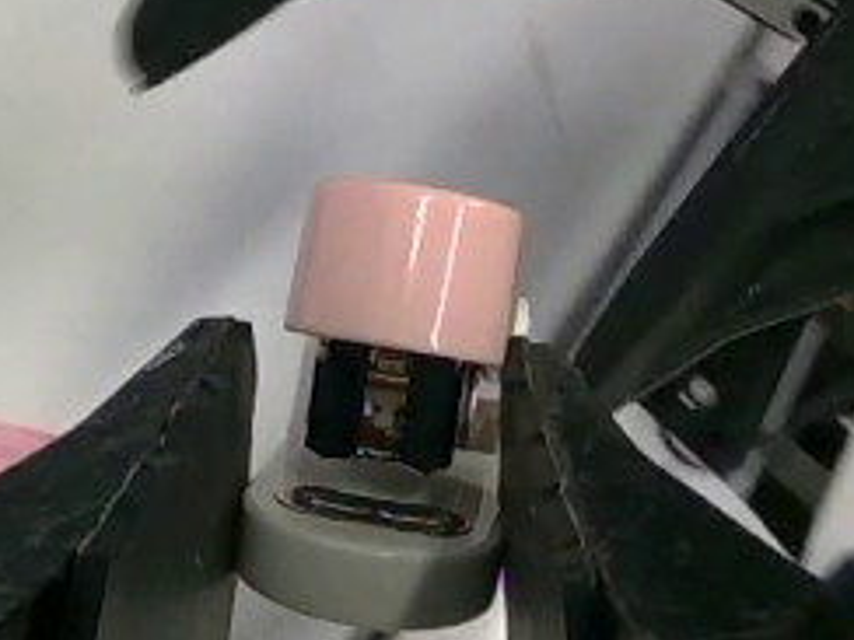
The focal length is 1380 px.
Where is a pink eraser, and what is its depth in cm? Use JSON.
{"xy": [407, 267], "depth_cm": 13.3}
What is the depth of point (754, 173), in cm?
17.8
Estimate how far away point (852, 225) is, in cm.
20.2
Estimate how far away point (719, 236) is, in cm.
18.0
